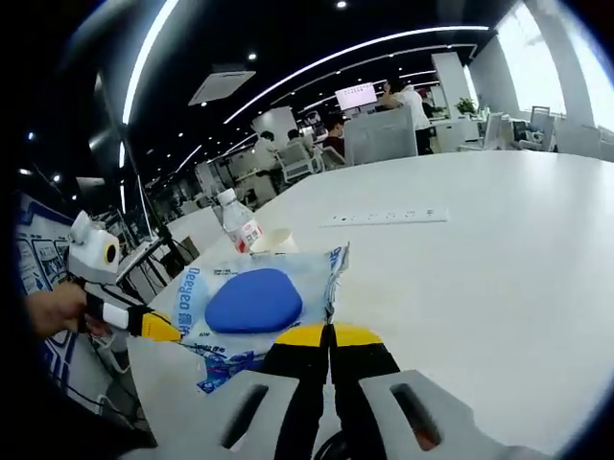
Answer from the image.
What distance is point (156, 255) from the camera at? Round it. 1.41 metres
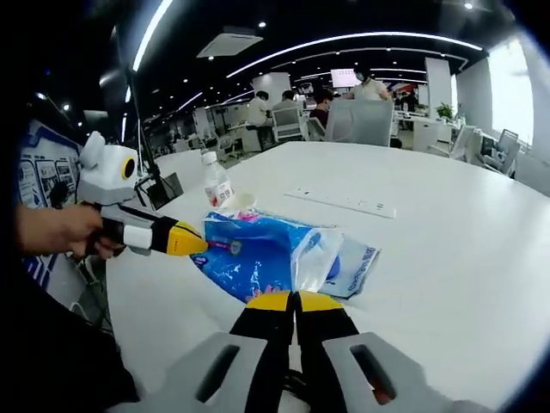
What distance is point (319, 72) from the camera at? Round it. 4.39 metres
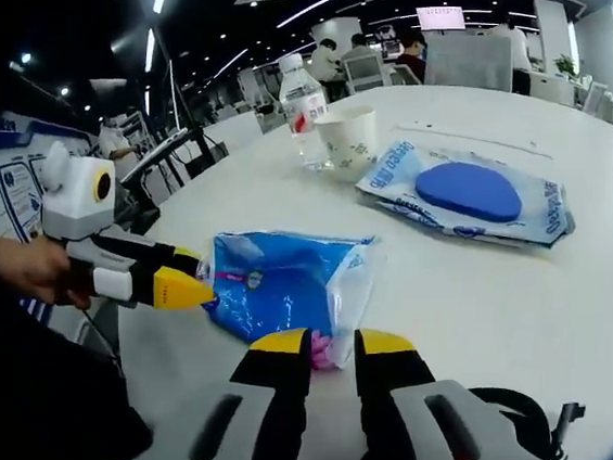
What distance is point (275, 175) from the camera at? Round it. 0.39 metres
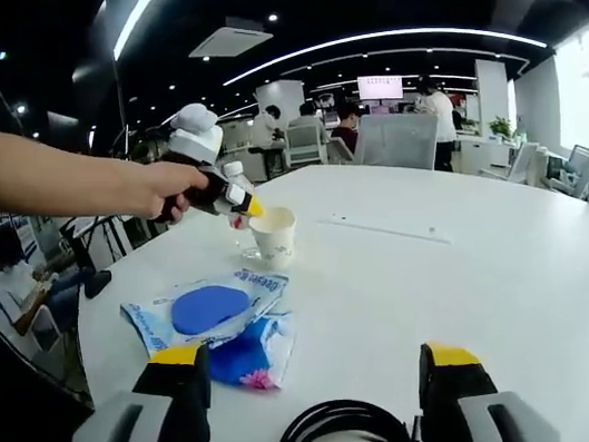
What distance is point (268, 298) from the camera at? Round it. 0.30 metres
